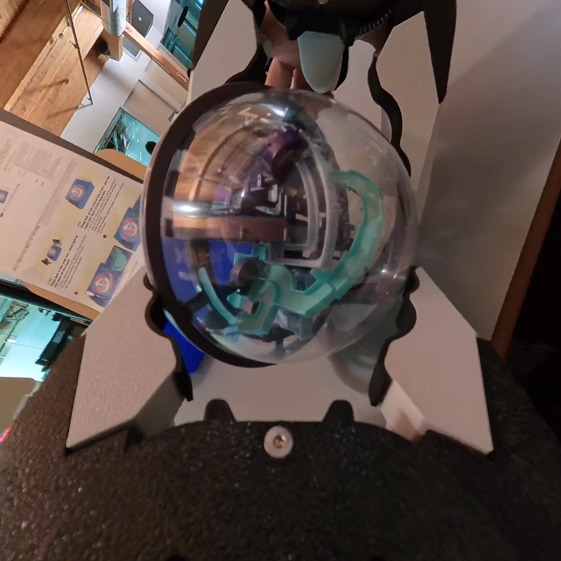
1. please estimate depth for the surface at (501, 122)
~169mm.
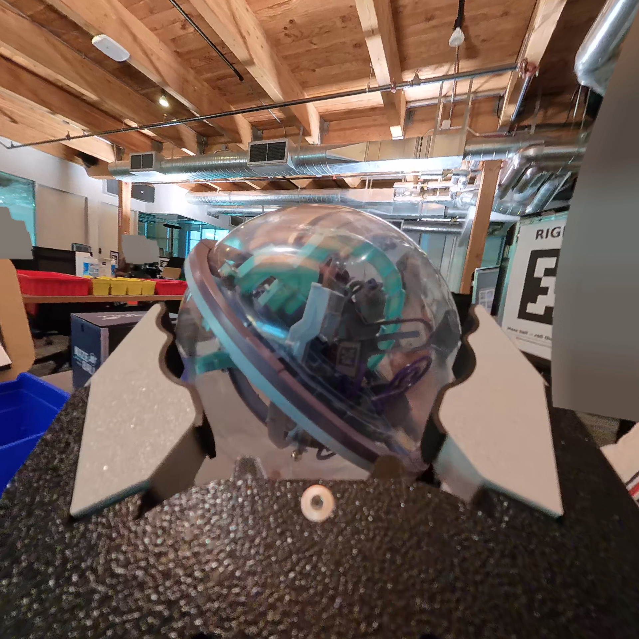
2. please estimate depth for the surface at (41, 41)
~3013mm.
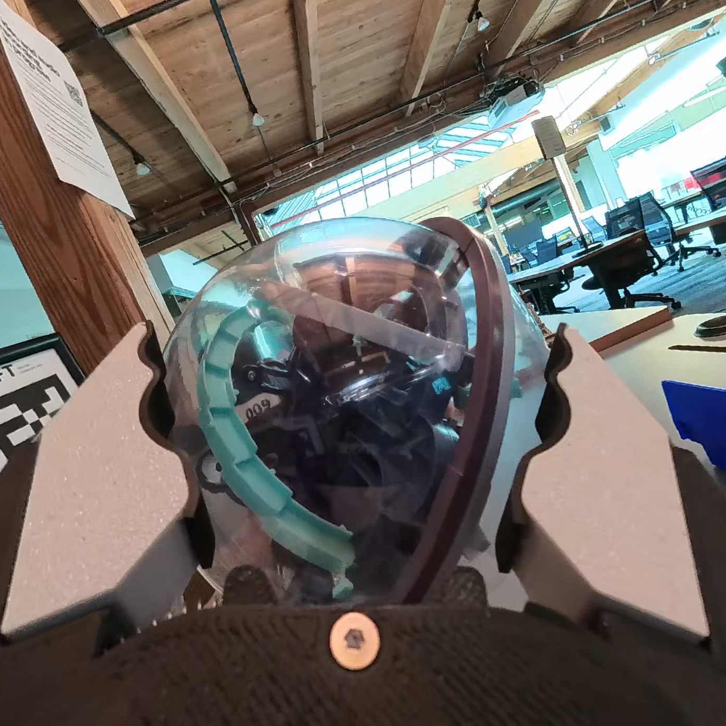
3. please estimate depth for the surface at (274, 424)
~121mm.
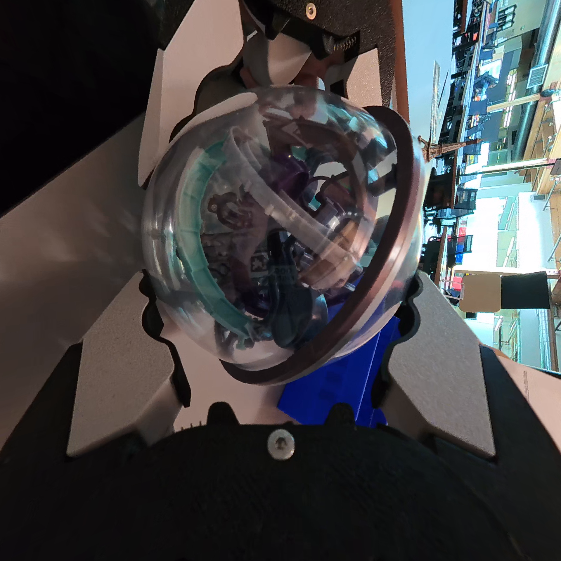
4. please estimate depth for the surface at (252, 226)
~91mm.
